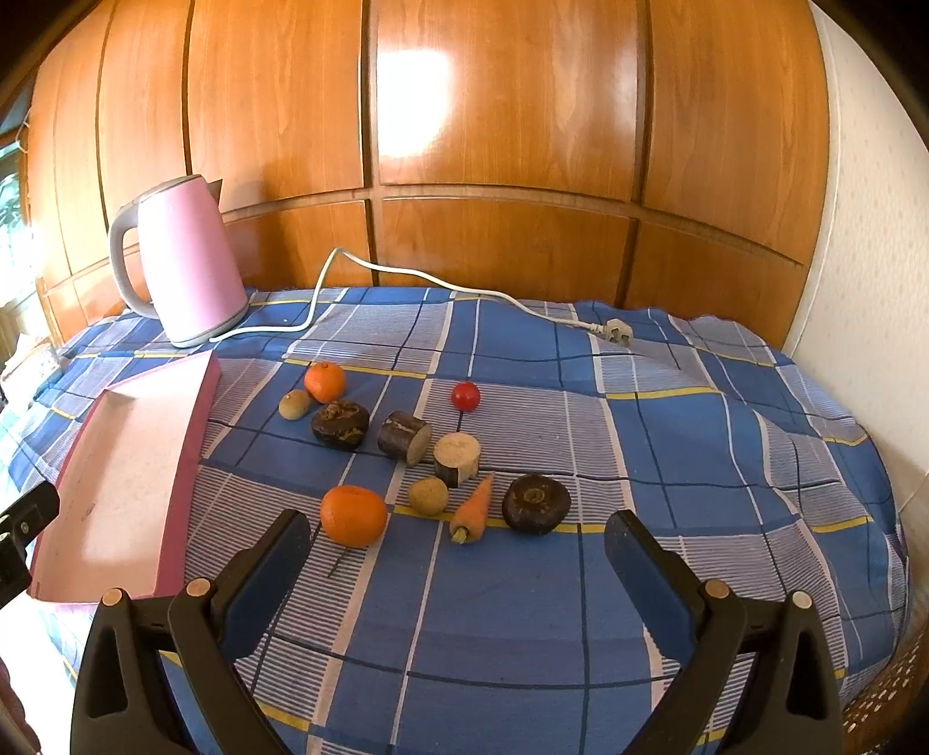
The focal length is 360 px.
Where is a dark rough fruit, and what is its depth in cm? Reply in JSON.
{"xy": [537, 502], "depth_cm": 21.7}
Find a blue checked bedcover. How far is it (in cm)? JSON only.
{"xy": [508, 643], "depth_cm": 16.3}
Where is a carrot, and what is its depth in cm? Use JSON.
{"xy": [469, 522], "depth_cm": 20.8}
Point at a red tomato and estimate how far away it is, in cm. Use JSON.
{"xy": [465, 396], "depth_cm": 31.2}
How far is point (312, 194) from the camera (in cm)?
46.7
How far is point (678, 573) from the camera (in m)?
0.067
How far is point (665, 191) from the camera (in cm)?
38.6
